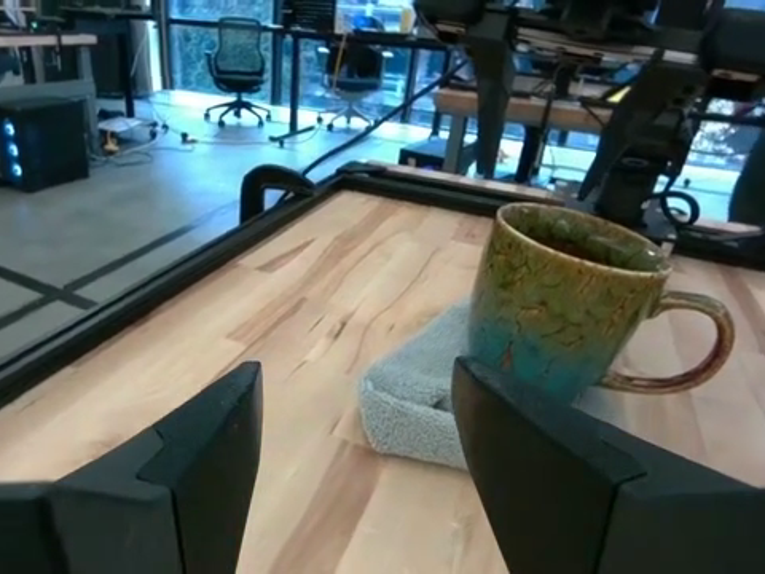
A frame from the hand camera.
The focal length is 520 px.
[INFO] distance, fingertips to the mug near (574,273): 21.5 cm
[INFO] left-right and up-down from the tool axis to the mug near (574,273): right by 13.2 cm, down by 2.9 cm
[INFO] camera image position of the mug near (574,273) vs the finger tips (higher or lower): higher
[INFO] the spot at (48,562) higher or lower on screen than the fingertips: lower
